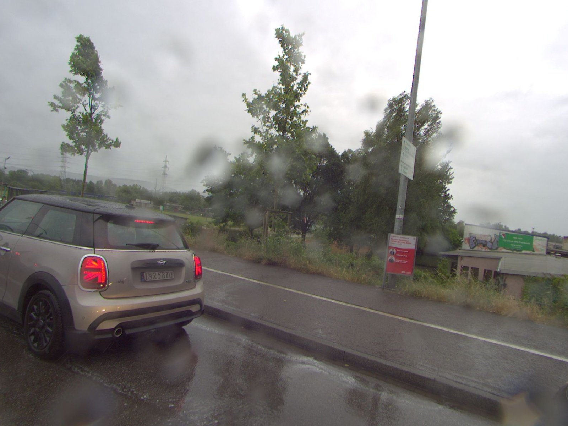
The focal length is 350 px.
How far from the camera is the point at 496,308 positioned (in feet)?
22.6

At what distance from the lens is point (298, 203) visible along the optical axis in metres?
39.6

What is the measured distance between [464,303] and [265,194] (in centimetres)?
3313

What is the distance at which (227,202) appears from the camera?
142 feet

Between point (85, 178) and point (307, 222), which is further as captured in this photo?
point (307, 222)

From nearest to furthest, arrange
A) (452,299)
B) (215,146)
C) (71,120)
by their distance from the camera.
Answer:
(452,299) → (71,120) → (215,146)

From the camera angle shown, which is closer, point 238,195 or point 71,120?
point 71,120

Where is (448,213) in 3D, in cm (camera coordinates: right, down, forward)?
(2397, 2, 5041)

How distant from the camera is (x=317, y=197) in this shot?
4771 cm

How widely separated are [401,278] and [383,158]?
2516cm

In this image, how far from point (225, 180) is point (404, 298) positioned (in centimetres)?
3885

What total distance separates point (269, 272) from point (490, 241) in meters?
50.5

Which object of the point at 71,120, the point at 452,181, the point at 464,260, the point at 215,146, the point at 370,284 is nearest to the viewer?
the point at 370,284

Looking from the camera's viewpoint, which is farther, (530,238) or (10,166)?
(530,238)

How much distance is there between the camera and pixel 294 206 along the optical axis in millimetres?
39027

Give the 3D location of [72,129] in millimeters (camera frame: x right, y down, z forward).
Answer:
(-10119, -3838, 17254)

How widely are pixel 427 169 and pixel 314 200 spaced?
42.3ft

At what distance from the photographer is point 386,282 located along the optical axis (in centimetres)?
809

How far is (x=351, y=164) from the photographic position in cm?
3922

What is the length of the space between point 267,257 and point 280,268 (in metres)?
0.48

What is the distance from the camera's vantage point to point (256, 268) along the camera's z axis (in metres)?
8.88

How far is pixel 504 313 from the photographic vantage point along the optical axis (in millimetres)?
6727

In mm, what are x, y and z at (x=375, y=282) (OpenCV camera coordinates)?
(2302, 1659, 8642)
